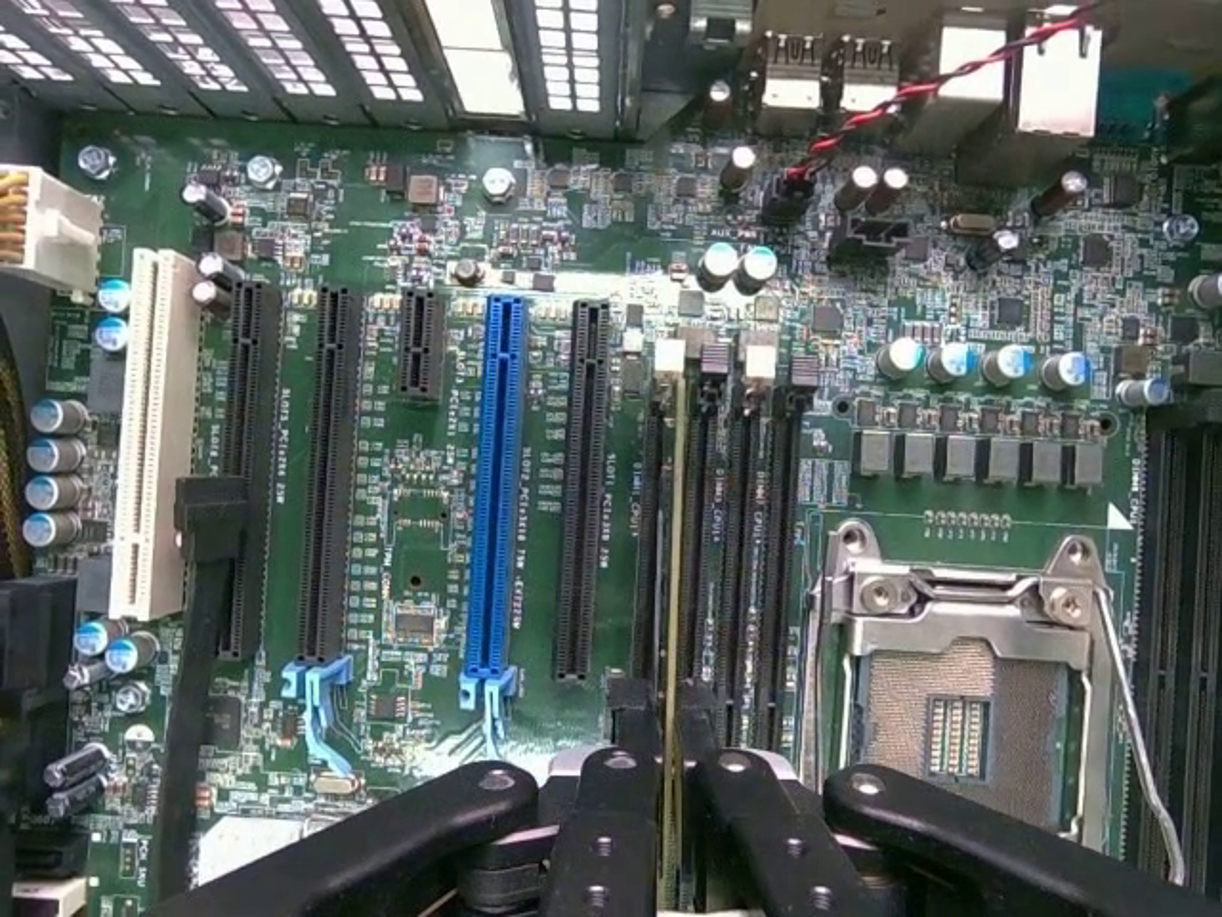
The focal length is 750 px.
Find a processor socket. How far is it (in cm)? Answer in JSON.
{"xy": [957, 707], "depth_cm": 18.5}
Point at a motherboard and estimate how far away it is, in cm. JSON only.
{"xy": [434, 543], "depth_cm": 18.7}
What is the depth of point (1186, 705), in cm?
18.6
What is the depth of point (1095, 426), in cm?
18.7
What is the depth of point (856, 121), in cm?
15.6
